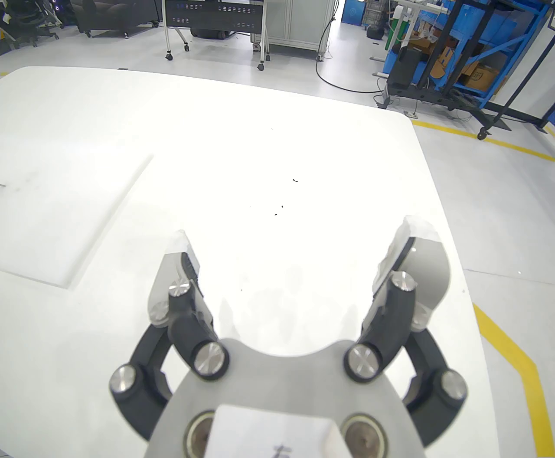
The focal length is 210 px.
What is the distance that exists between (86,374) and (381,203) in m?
0.36

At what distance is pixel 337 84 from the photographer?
218.6 centimetres

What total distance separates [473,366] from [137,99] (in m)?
0.63

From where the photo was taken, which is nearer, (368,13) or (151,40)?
(151,40)

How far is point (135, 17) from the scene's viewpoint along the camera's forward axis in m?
2.61

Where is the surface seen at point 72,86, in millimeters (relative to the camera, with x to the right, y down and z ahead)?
(-458, -290, 406)

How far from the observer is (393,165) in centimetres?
33.1

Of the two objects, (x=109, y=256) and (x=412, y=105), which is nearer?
(x=109, y=256)

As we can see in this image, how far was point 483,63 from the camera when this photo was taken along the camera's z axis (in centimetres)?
186.5

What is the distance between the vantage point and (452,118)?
1.89 meters

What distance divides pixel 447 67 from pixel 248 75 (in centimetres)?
197.9

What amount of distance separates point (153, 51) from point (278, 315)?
3.40 m

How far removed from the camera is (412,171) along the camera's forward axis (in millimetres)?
326

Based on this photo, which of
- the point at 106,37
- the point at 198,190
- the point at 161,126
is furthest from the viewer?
the point at 106,37

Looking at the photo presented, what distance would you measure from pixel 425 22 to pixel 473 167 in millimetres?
2040

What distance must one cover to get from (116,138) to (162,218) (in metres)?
0.19

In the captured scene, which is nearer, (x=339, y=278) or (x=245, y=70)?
(x=339, y=278)

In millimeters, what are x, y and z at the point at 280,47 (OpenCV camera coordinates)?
(12, -2386, 2806)

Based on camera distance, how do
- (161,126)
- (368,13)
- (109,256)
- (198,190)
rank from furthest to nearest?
(368,13) → (161,126) → (198,190) → (109,256)

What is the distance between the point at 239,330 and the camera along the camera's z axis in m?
0.18

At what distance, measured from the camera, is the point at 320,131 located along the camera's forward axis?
36.5cm

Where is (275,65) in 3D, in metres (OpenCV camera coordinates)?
(-0.044, -1.794, 2.368)

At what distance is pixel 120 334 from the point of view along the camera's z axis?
0.554ft
